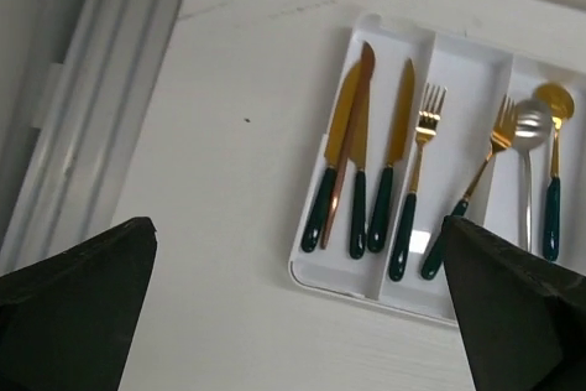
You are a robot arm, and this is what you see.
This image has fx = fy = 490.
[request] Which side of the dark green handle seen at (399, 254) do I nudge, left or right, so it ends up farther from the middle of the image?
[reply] left
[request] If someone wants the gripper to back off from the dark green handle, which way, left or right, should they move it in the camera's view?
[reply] left
